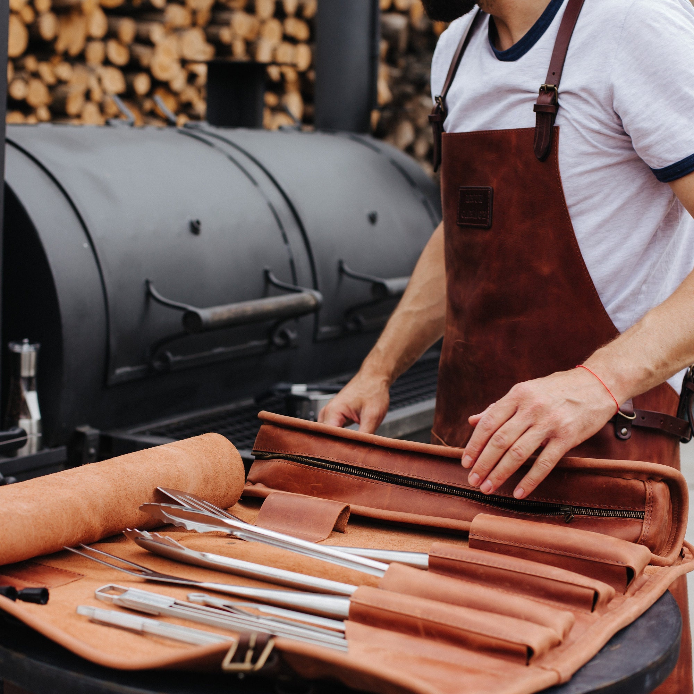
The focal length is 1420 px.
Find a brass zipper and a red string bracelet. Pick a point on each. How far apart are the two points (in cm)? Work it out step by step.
Brass zipper: at (458, 492), depth ≈ 138.9 cm
Red string bracelet: at (601, 381), depth ≈ 137.1 cm
Offset across the image ≈ 17.5 cm
Depth offset = 138.9 - 137.1 = 1.8 cm
Straight-line distance = √(offset across the image² + depth offset²) = √(17.5² + 1.8²) = 17.6 cm
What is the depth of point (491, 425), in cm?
134.3
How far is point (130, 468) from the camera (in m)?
1.333
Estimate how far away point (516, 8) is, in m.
1.569
